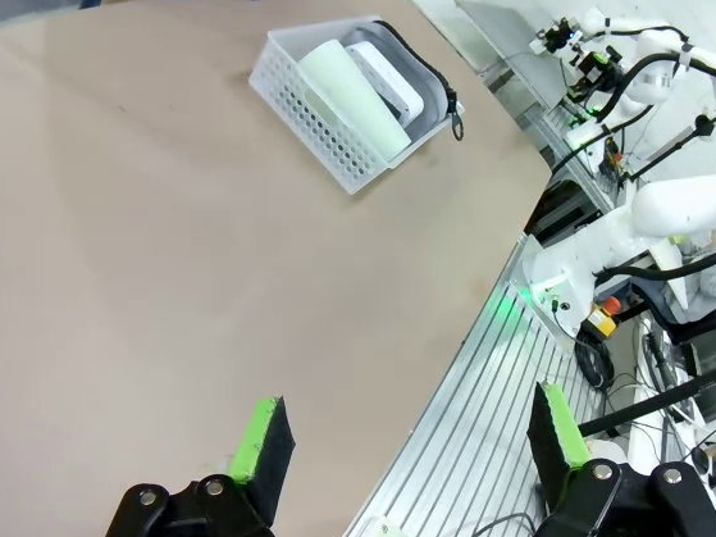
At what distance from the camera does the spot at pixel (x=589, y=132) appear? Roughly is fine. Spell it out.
Two hundred twenty centimetres.

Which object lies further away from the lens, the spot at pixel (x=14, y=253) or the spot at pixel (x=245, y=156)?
The spot at pixel (x=245, y=156).

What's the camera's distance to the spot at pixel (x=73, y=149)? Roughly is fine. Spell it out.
Thirty-six centimetres.

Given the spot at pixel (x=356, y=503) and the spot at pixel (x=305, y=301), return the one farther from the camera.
The spot at pixel (x=305, y=301).

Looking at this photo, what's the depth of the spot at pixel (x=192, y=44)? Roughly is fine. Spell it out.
Fifty-one centimetres.

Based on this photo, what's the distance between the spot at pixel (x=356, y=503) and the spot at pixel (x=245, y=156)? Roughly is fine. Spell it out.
Thirty-six centimetres.

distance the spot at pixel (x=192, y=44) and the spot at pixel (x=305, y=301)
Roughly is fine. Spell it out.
Thirty-six centimetres.

